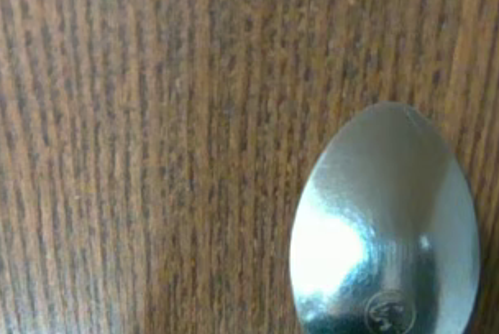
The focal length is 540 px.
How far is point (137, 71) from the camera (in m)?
0.08
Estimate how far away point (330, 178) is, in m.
0.08
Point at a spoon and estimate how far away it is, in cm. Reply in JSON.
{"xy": [384, 227], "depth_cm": 7.5}
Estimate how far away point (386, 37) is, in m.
0.08
